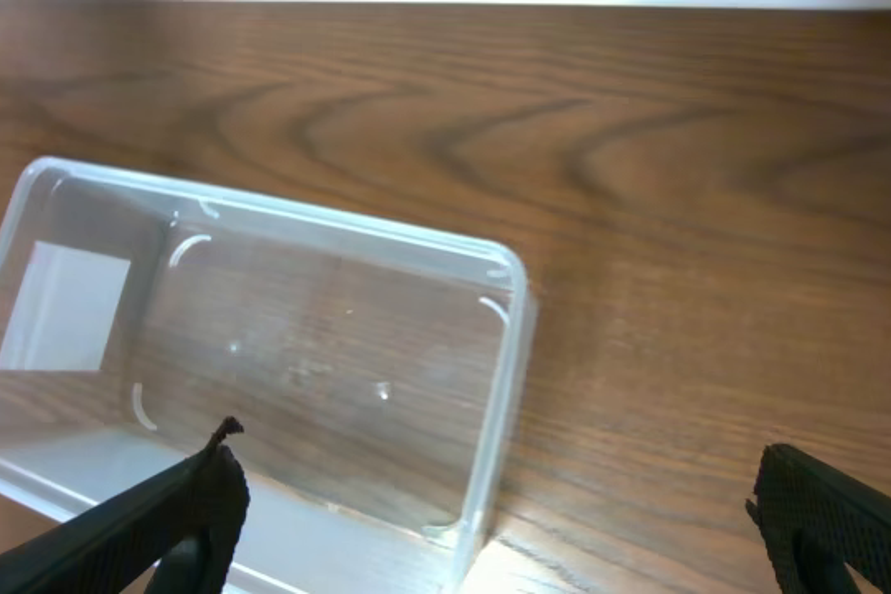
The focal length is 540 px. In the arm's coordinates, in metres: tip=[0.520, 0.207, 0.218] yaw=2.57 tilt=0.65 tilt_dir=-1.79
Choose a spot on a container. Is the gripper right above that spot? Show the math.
Container: at (190, 302)
Where the gripper would land: (596, 422)
Offset right in the picture: about -0.292 m
Offset up in the picture: about 0.079 m
Picture right, in the arm's axes = (cos(yaw), sin(yaw)) = (cos(2.57), sin(2.57)) = (-0.841, 0.541)
Picture up, in the arm's axes = (-sin(yaw), cos(yaw)) = (-0.541, -0.841)
Move = offset right * picture right + offset up * picture up = -0.292 * (-0.841, 0.541) + 0.079 * (-0.541, -0.841) = (0.203, -0.224) m
Goal = tip + move = (0.520, 0.207) + (0.203, -0.224) = (0.723, -0.017) m
Length of the move = sqrt(0.203^2 + (-0.224)^2) = 0.302 m
Lined up (within 0.02 m)? 0.302 >= 0.02, so no
